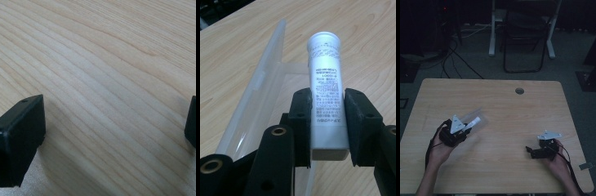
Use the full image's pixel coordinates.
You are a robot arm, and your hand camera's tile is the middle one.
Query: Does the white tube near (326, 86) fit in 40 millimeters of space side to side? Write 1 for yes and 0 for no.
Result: 1
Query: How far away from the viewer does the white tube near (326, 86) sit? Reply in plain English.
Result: Somewhere near 106 millimeters.
